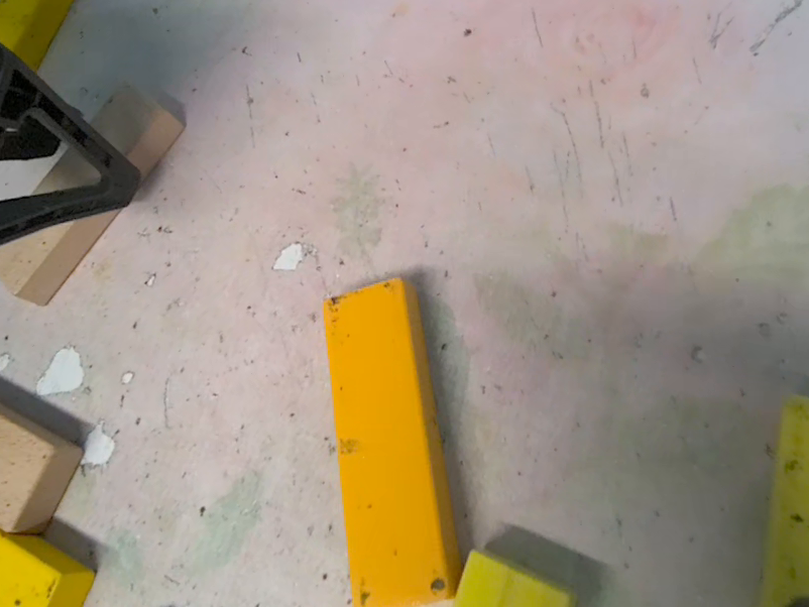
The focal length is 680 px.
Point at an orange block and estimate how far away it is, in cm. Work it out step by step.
Location: (388, 446)
Edge pixels: (337, 452), (442, 441)
Apparent size = sqrt((442 - 337)**2 + (452 - 441)**2) = 106 px
Physical size ~ 3.2 cm
Distance = focal length * physical size / apparent size = 680 * 3.2 / 106 = 20.5 cm
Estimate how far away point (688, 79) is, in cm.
23.5
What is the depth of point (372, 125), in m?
0.265
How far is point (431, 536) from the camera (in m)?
0.190
